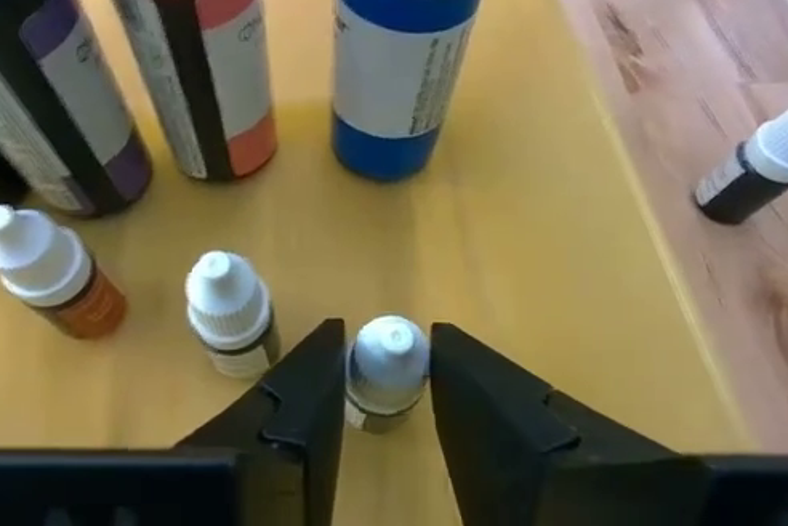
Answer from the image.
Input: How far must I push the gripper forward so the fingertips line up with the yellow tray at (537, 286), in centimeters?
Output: 4.6cm
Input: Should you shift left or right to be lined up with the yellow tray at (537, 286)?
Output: right
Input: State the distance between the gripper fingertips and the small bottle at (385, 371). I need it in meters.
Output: 0.011m
